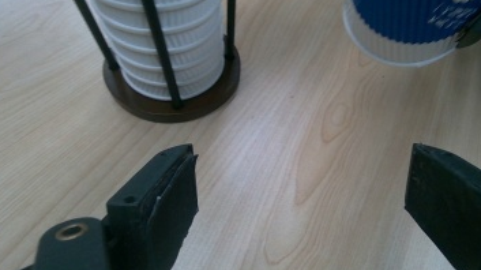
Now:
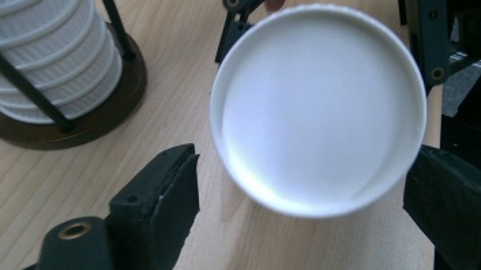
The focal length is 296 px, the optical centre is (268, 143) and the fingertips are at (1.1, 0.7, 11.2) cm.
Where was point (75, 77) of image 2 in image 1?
[197, 64]
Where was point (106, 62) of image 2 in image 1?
[219, 57]
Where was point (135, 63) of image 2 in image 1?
[233, 62]
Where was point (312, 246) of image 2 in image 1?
[373, 240]
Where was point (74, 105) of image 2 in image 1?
[187, 88]
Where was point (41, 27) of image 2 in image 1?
[192, 22]
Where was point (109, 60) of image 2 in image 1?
[220, 56]
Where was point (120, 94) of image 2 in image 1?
[221, 86]
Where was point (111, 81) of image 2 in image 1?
[216, 73]
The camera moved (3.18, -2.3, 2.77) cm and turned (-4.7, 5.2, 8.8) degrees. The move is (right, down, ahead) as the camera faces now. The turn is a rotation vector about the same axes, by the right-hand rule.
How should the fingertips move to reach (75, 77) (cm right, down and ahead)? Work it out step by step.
Same point in image 1: (197, 64)
Lens distortion: small
With the camera's turn undone = (197, 64) rotated by (4.7, -5.2, -8.8) degrees = (152, 49)
Shift in x = 152 - 75 = 77 px
Pixels from centre = 152 - 268 = -116 px
Depth = (focal length · move right - pixels from centre · move ahead) / shift = (296 · 3.18 - (-116) · 2.77) / 77 = (941.28 - (-321.32)) / 77 = 1262.6 / 77 = 16.4 cm
Right of the camera = (x - centre x) · depth / focal length = (75 - 268) · 16.4 / 296 = -10.7 cm
Down from the camera = (y - centre y) · depth / focal length = (77 - 143) · 16.4 / 296 = -3.7 cm
From the fingertips = (right, down, depth) - fingertips = (-10.7, -3.7, 16.4) - (1.1, 0.7, 11.2) = (-11.8, -4.4, 5.2) cm
Between the fingers? no
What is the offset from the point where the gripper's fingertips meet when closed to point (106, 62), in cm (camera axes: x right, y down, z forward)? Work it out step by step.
Same point in image 1: (219, 57)
Lens distortion: small
With the camera's turn undone = (219, 57) rotated by (4.7, -5.2, -8.8) degrees = (174, 39)
Shift in x = 174 - 106 = 68 px
Pixels from centre = 174 - 268 = -94 px
Depth = (focal length · move right - pixels from centre · move ahead) / shift = (296 · 3.18 - (-94) · 2.77) / 68 = (941.28 - (-260.38)) / 68 = 1201.66 / 68 = 17.7 cm
Right of the camera = (x - centre x) · depth / focal length = (106 - 268) · 17.7 / 296 = -9.7 cm
Down from the camera = (y - centre y) · depth / focal length = (62 - 143) · 17.7 / 296 = -4.8 cm
From the fingertips = (right, down, depth) - fingertips = (-9.7, -4.8, 17.7) - (1.1, 0.7, 11.2) = (-10.8, -5.5, 6.5) cm
Between the fingers? no
